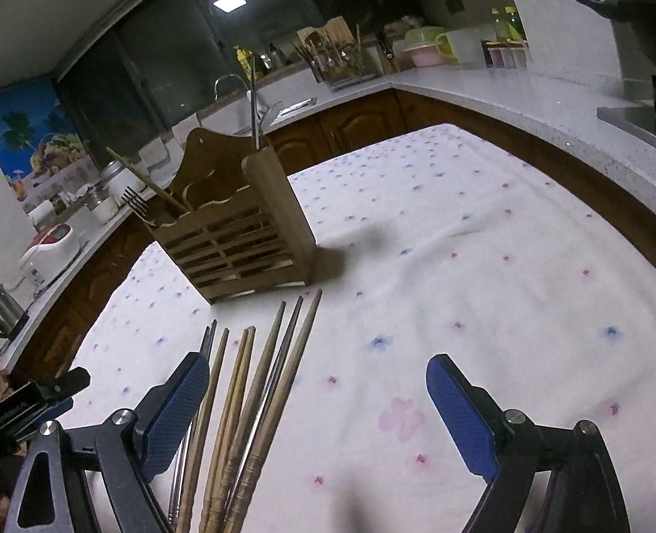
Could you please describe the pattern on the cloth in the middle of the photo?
It is white with small pink and blue flowers scattered across it.

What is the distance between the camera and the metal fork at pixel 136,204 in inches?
approx. 10.2 inches

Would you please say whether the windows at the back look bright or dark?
They look dark.

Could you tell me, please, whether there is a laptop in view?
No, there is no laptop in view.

